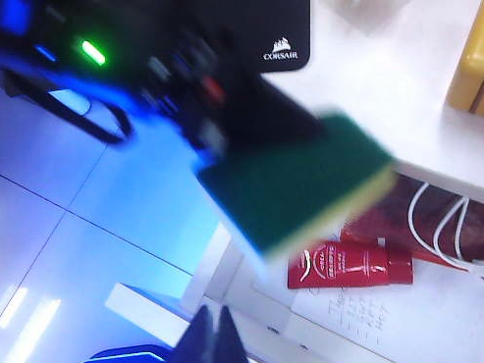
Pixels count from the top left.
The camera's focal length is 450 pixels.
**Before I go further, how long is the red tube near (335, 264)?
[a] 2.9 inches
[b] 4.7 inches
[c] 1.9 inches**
[b] 4.7 inches

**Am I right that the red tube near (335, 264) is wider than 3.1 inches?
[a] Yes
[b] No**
[b] No

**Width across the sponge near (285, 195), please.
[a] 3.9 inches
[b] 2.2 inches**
[b] 2.2 inches

